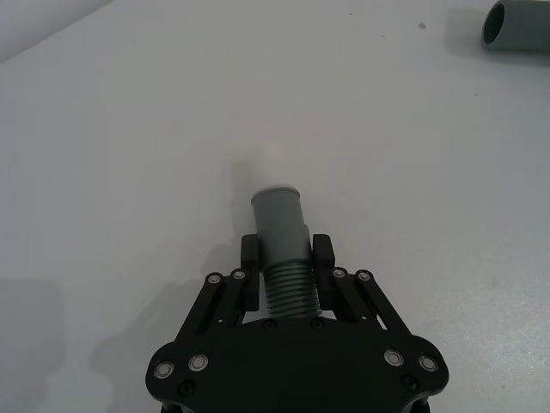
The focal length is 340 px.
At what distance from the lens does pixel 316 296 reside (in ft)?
0.50

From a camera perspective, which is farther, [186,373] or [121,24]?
[121,24]

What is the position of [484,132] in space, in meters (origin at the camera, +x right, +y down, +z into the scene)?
(0.132, -0.048, 0.210)

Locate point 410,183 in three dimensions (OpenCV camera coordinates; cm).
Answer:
(8.0, -1.4, 19.7)

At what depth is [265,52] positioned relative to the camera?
244 millimetres

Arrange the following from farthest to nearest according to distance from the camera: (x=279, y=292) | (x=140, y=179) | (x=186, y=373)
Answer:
(x=140, y=179) > (x=279, y=292) > (x=186, y=373)

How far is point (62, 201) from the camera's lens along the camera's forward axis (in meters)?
0.20

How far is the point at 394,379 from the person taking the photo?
0.09m

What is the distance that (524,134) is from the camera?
20.9 centimetres

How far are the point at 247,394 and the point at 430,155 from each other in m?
0.18

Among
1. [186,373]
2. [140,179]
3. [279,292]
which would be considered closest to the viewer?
[186,373]

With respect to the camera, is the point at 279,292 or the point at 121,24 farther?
the point at 121,24

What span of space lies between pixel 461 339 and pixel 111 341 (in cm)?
17.3

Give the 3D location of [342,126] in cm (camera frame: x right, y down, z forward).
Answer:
(4.3, -5.1, 21.5)

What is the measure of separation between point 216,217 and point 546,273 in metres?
0.18

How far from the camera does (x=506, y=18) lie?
226 mm

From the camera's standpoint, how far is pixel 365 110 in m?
0.22

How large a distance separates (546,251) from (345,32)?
0.629 feet

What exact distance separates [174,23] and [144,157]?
0.12 metres

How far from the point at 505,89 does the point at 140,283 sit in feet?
0.85

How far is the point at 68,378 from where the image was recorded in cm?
16.2

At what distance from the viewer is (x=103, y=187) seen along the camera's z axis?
8.02 inches
